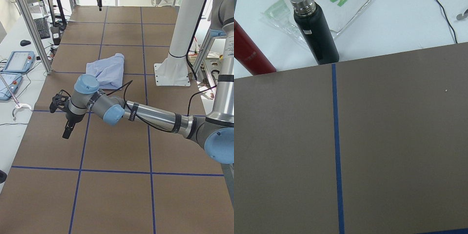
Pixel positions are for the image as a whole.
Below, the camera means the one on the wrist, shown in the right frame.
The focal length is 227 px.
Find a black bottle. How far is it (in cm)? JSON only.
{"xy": [315, 33], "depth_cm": 56.2}
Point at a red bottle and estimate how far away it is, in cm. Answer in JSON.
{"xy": [240, 44], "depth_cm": 55.2}
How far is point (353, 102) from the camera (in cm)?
51.3
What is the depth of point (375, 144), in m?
0.468
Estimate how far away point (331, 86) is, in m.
0.536
